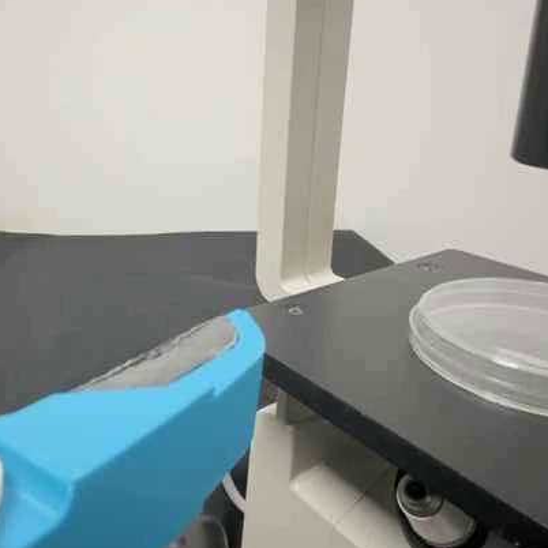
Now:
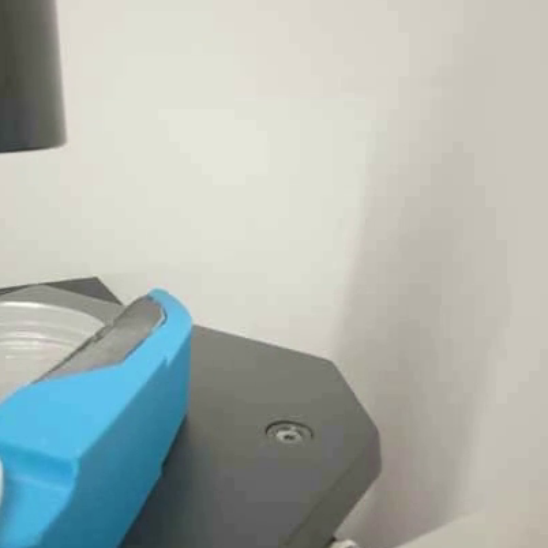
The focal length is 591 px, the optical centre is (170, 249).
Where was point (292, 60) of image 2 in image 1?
out of view
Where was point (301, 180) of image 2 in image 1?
out of view
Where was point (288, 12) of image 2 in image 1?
out of view
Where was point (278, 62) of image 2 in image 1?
out of view
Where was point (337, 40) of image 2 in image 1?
out of view
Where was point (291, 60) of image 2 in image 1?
out of view
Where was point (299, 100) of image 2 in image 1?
out of view
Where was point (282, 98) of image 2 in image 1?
out of view
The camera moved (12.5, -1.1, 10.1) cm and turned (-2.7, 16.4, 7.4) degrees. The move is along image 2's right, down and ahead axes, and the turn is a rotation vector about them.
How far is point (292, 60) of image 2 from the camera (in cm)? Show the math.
Match in image 1: out of view, so can't triangulate
Depth by eye ≈ 55.5 cm
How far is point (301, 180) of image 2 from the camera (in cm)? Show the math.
Match in image 1: out of view, so can't triangulate
Depth by eye ≈ 59.4 cm
